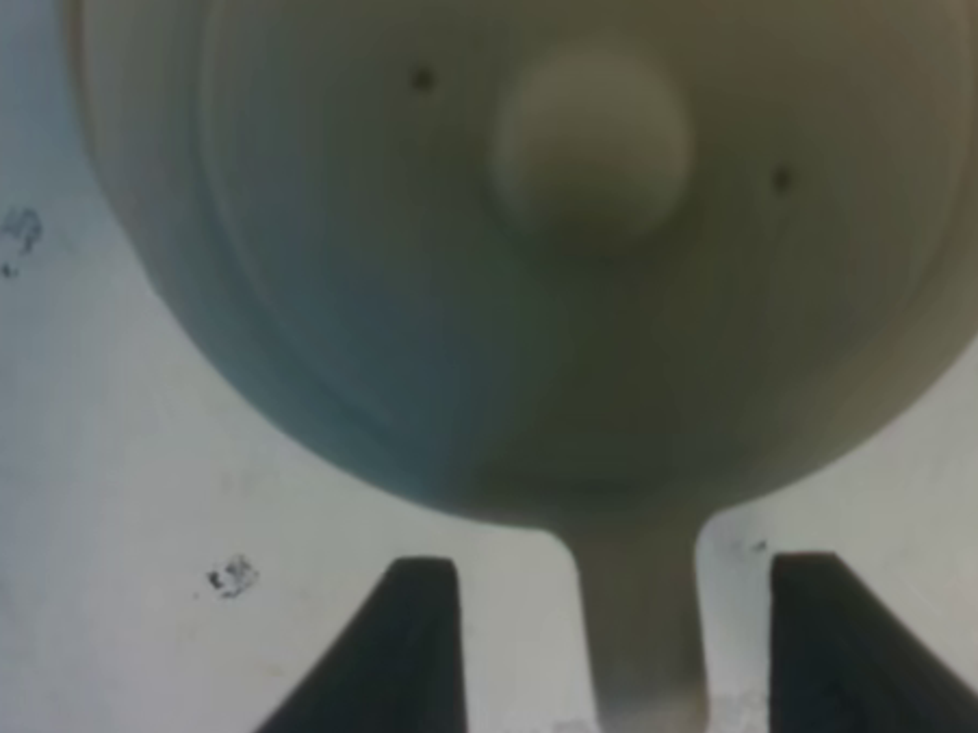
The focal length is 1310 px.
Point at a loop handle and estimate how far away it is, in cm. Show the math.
Location: (640, 662)
Edges: (587, 644), (702, 635)
Size in the image = √((702 - 587)² + (644 - 635)²) = 115 px
Physical size ≈ 1.1 cm
Depth = focal length × physical size / size in the image = 1310 × 1.1 / 115 = 12.5 cm
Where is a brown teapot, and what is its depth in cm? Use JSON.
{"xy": [590, 152], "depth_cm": 9.4}
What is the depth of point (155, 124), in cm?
10.5
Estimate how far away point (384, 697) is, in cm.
9.5
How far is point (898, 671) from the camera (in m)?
0.10
